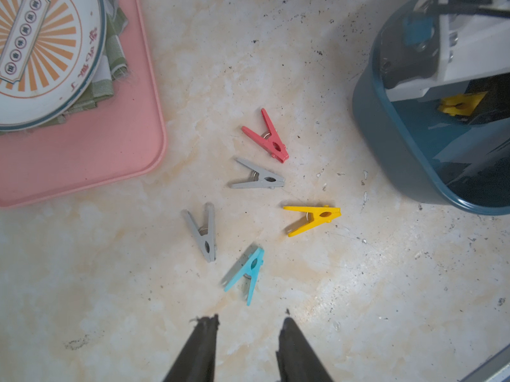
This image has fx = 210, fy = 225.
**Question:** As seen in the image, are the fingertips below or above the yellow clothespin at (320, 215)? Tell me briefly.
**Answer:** The fingertips appear below the yellow clothespin at (320, 215) in the image.

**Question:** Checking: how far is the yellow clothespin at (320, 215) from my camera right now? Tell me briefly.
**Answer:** Looks like 216 mm.

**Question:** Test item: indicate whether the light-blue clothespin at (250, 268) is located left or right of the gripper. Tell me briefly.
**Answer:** Easy: right.

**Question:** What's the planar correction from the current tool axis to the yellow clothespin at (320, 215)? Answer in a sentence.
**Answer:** In gripper coordinates, pointing the fingers straight at the yellow clothespin at (320, 215) calls for a shift of 82 mm to the right and 22 mm down.

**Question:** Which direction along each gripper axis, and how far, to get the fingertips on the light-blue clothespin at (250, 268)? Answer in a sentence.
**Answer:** It's 11 mm to the right, 65 mm down and 100 mm forward in the gripper's frame.

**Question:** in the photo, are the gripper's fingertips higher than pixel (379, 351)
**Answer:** Yes.

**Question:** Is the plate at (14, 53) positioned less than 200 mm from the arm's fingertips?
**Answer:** No

